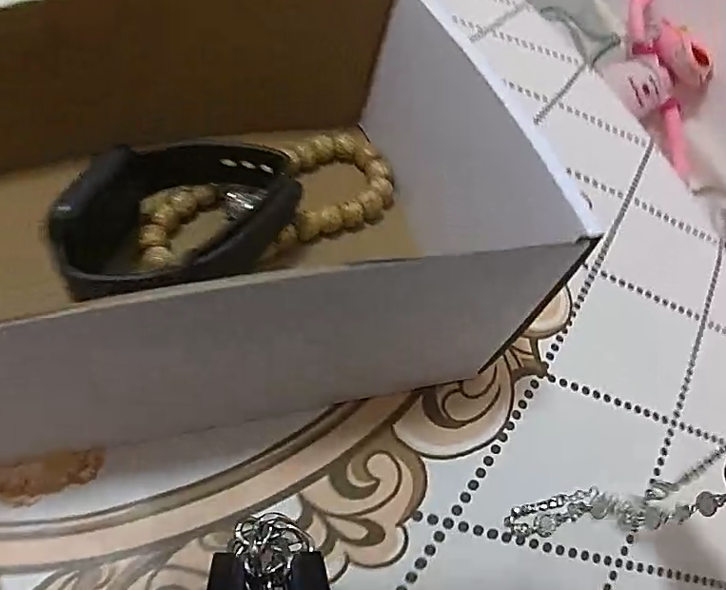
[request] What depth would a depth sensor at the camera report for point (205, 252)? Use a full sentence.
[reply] The camera is separated from point (205, 252) by 14.9 cm.
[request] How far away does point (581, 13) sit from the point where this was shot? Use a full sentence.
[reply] The z-distance from the camera to point (581, 13) is 81.4 cm.
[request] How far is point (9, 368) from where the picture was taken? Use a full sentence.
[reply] Along the camera's viewing axis, point (9, 368) is 9.2 cm out.
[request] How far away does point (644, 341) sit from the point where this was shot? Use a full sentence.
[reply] The depth of point (644, 341) is 21.0 cm.
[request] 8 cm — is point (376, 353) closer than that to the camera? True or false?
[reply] False
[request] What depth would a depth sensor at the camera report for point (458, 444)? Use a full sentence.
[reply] Point (458, 444) appears at a camera distance of 16.5 cm.
